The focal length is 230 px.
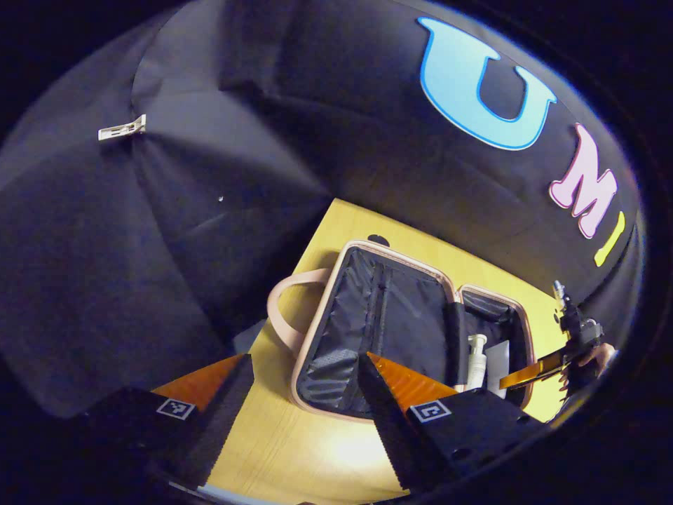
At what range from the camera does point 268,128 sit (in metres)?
0.40

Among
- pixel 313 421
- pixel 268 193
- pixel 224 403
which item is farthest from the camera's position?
pixel 268 193

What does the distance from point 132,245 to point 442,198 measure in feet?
2.14

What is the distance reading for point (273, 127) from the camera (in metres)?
0.41

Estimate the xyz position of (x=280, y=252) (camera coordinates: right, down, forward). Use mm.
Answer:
(-171, 1, 678)

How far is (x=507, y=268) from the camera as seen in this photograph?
1.968 ft

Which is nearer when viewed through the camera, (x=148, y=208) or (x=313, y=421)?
(x=313, y=421)

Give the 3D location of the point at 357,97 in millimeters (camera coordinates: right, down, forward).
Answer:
(47, -322, 321)

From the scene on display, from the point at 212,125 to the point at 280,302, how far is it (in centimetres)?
39.3

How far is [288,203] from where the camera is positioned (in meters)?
0.58

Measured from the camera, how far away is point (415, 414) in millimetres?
62

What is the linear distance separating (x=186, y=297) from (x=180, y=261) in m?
0.11

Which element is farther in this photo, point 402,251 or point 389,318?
point 402,251

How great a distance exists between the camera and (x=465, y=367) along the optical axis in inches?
10.29

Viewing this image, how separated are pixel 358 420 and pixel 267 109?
0.61 m

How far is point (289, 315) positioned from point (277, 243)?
0.36m

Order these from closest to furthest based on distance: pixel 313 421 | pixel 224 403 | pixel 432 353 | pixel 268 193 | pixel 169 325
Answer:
1. pixel 224 403
2. pixel 313 421
3. pixel 432 353
4. pixel 169 325
5. pixel 268 193

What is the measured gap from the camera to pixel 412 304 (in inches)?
14.06

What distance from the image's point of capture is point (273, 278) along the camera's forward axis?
72.6 cm

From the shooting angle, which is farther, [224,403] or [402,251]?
[402,251]

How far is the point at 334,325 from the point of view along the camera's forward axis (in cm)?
28.3

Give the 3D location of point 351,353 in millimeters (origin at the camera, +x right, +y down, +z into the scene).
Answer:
(22, 144, 261)

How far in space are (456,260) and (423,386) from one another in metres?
0.59
